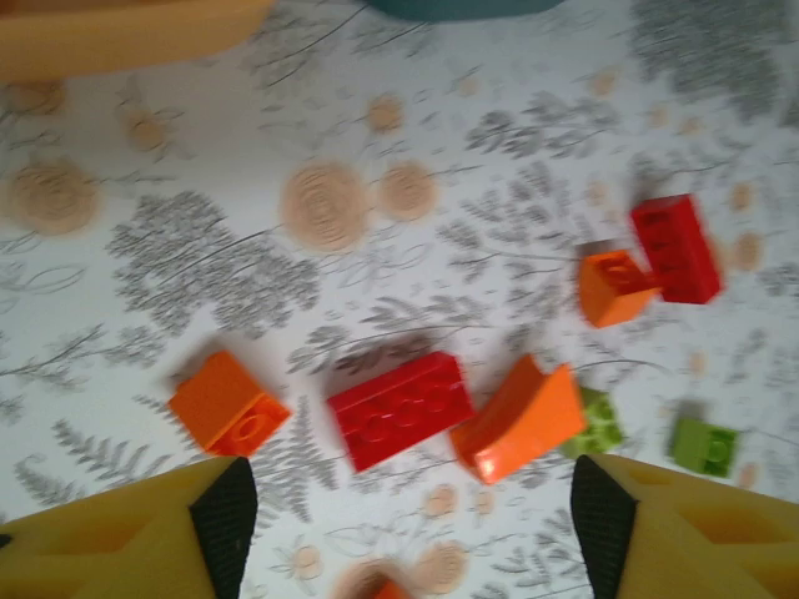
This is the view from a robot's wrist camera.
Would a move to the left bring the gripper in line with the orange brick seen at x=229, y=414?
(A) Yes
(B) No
A
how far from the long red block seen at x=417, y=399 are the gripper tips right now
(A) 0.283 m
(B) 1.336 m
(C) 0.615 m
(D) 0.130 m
D
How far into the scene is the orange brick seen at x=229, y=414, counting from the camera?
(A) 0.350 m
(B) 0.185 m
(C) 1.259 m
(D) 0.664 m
B
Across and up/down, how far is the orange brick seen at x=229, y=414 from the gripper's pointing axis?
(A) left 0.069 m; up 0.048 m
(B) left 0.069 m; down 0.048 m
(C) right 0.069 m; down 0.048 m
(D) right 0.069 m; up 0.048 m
B
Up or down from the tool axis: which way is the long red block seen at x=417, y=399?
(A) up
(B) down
B
